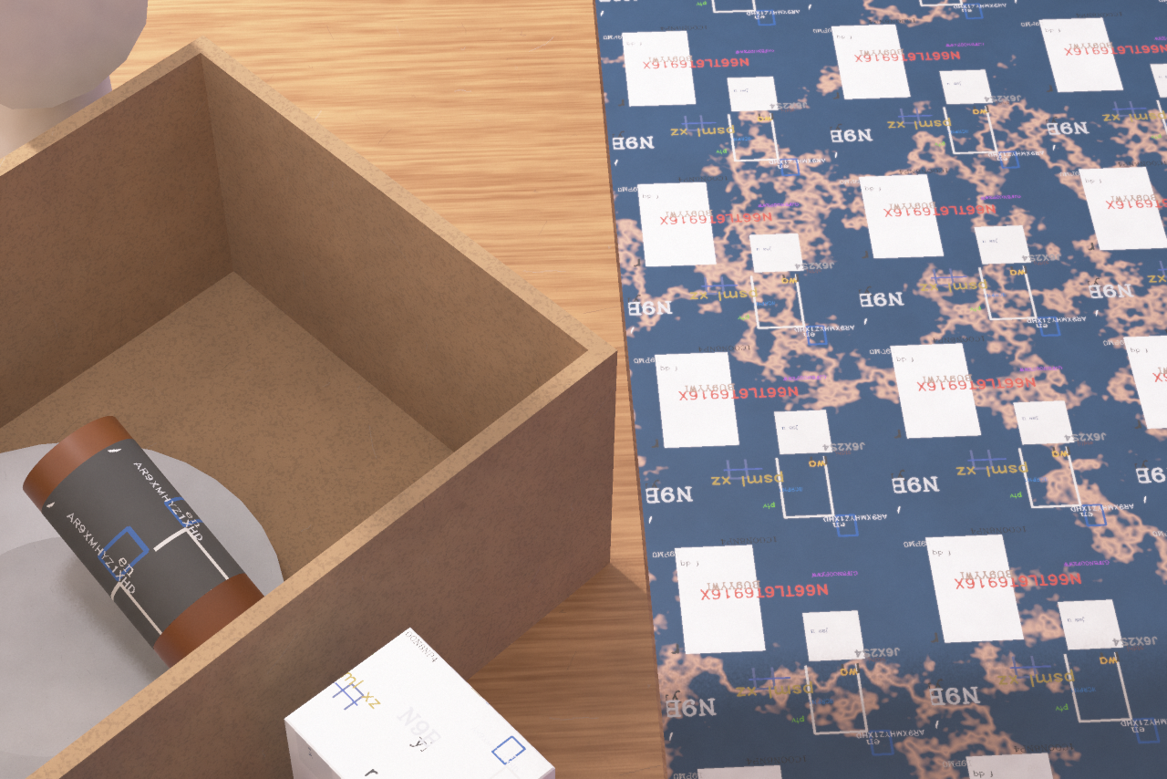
If I drew a straight line from the bottle @ (139, 538) to the spot at pixel (25, 410), how long would it be?
approximately 20 cm

Depth to the bottle @ (139, 538), please.
approximately 113 cm

please estimate depth for the spot at pixel (104, 333)
approximately 131 cm

I'd like the distance from the camera to the spot at pixel (100, 647).
approximately 119 cm

How far does the spot at pixel (79, 74) lie from the point of view of this shot?
approximately 125 cm

With the spot at pixel (25, 410) as zero, what's the depth of the spot at pixel (741, 217)?
approximately 99 cm

Work out how far the spot at pixel (148, 565) is from the camera's viewpoint.
approximately 113 cm

please estimate depth for the spot at pixel (356, 233)
approximately 122 cm

